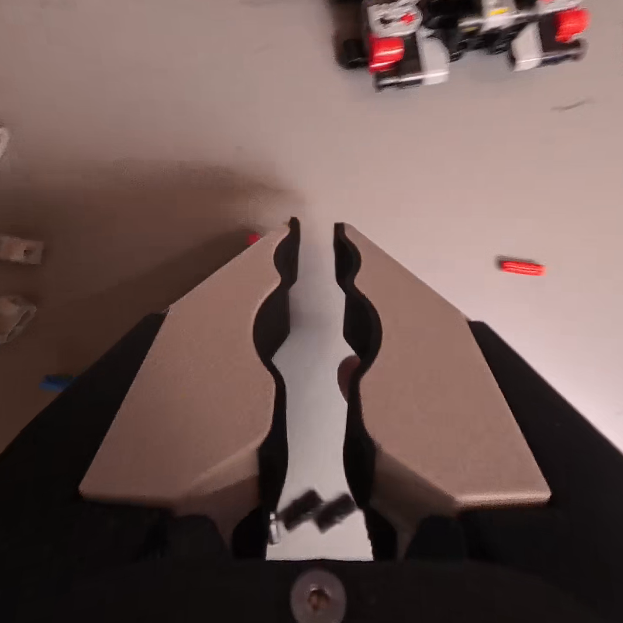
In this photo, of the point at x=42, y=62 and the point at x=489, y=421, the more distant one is the point at x=42, y=62.
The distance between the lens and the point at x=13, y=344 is 17.2 cm.
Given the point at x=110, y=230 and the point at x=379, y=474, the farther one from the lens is the point at x=110, y=230.
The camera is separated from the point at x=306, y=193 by 17.2 cm.
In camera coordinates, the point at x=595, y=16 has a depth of 16.9 cm.
